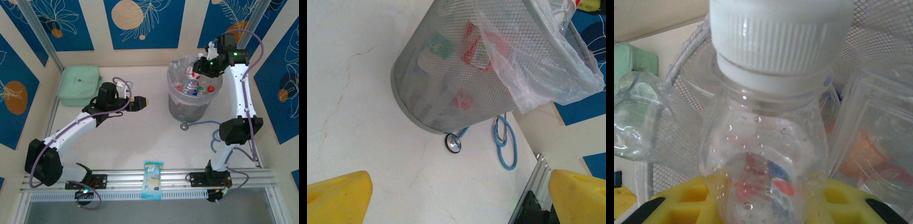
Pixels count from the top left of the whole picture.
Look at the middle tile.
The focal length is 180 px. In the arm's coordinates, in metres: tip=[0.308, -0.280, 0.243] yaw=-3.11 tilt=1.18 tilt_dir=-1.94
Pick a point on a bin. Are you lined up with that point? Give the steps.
Bin: pixel (447, 84)
Going straight down, the gripper lands at: (341, 209)
Offset right in the picture ≈ 0.063 m
Offset up in the picture ≈ 0.163 m
Picture right, in the arm's axes = (cos(yaw), sin(yaw)) = (cos(-3.11), sin(-3.11)) = (-1.000, -0.032)
Picture up, in the arm's axes = (-sin(yaw), cos(yaw)) = (0.032, -1.000)
Move = offset right × picture right + offset up × picture up = 0.063 × (-1.000, -0.032) + 0.163 × (0.032, -1.000) = (-0.058, -0.165) m
New position = tip + move = (0.308, -0.280) + (-0.058, -0.165) = (0.250, -0.445) m
Length of the move = √((-0.058)² + (-0.165)²) = 0.175 m
Lined up (within 0.02 m)? 0.175 ≥ 0.02, so no
